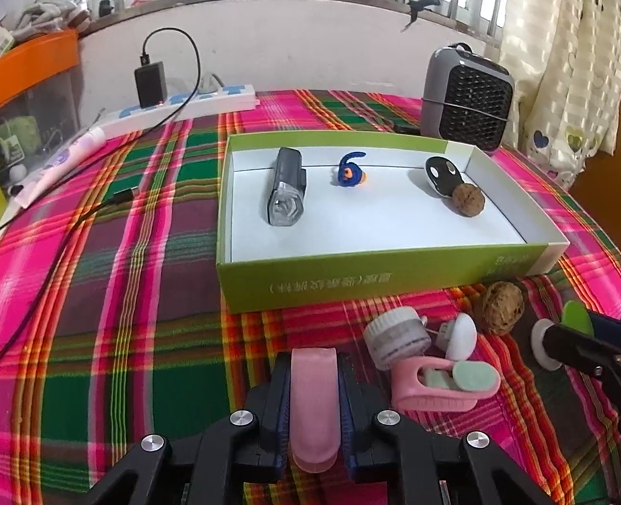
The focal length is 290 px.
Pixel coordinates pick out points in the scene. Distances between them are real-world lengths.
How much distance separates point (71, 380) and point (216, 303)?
9.3 cm

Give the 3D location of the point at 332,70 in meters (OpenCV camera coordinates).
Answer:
(0.043, -0.371, 0.511)

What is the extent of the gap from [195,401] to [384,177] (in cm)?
21.8

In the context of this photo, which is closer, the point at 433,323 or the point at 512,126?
the point at 433,323

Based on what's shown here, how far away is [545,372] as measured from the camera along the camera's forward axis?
0.391ft

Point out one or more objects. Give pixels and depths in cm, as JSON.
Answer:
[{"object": "power strip", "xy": [212, 105], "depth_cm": 35.1}, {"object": "black disc", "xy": [440, 173], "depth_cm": 22.4}, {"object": "white knob", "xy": [461, 337], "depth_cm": 11.4}, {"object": "white jar", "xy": [396, 337], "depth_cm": 10.9}, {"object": "pink holder", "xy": [446, 382], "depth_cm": 10.2}, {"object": "green box", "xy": [361, 278], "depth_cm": 13.5}]

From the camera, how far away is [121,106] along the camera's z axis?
0.434m

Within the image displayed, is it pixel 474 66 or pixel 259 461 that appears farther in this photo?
pixel 474 66

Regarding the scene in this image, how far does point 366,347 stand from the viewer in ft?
0.430

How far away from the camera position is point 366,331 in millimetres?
119

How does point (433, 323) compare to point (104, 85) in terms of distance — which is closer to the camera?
point (433, 323)

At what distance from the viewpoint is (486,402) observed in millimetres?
109

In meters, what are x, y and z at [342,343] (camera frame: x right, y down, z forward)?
(0.015, 0.042, 0.132)

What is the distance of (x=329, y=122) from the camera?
34.3cm

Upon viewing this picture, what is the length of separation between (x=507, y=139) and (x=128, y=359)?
88.0 cm

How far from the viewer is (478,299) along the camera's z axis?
0.149 meters

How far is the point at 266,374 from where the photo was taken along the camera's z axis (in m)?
0.119

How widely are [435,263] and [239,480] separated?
0.125 metres
